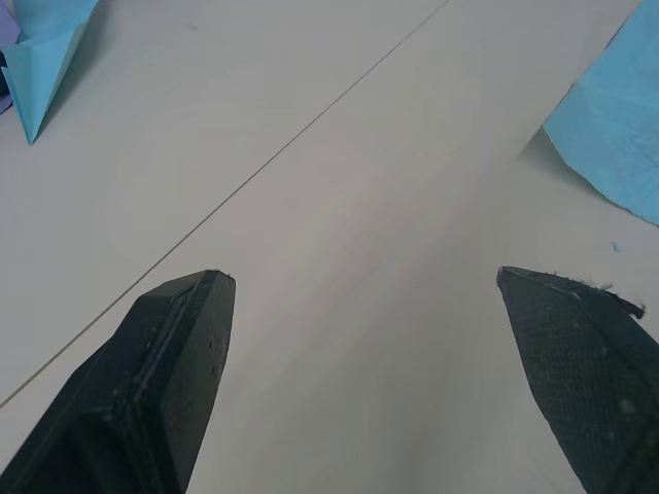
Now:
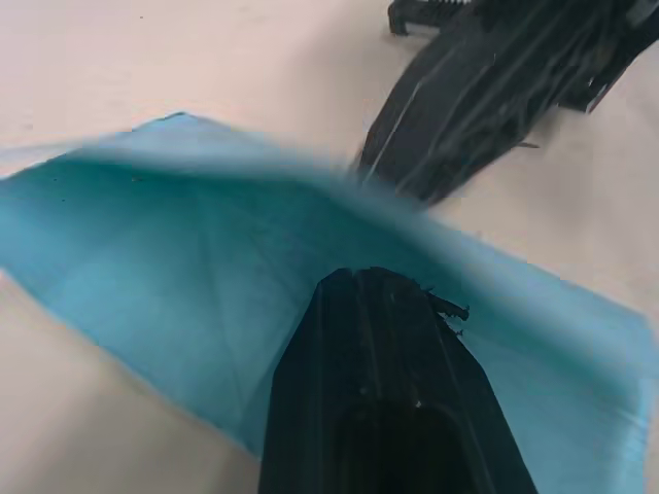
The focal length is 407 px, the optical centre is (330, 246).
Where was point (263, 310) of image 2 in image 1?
[614, 165]
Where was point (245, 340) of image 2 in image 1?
[608, 175]
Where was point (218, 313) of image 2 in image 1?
[593, 166]
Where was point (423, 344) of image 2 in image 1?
on the gripper
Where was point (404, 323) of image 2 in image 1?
on the gripper
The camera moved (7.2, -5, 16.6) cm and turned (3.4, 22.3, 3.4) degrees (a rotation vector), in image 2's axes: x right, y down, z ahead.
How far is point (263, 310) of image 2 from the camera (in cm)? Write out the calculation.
In image 1: (614, 165)
Lens distortion: small
With the camera's turn undone = (614, 165) rotated by (-3.4, -22.3, -3.4) degrees = (416, 191)
Disparity in x = 416 − 263 = 153 px
Pixels from centre = 416 − 330 = 86 px
Depth = (focal length × move right − pixels from centre × move ahead) ÷ disparity = (407 × 7.2 − 86 × 16.6) ÷ 153 = (2930.4 − 1427.6) ÷ 153 = 1502.8 ÷ 153 = 9.8 cm
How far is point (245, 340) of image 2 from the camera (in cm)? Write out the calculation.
In image 1: (608, 175)
Lens distortion: small
With the camera's turn undone = (608, 175) rotated by (-3.4, -22.3, -3.4) degrees = (412, 199)
Disparity in x = 412 − 245 = 167 px
Pixels from centre = 412 − 330 = 82 px
Depth = (focal length × move right − pixels from centre × move ahead) ÷ disparity = (407 × 7.2 − 82 × 16.6) ÷ 167 = (2930.4 − 1361.2) ÷ 167 = 1569.2 ÷ 167 = 9.4 cm
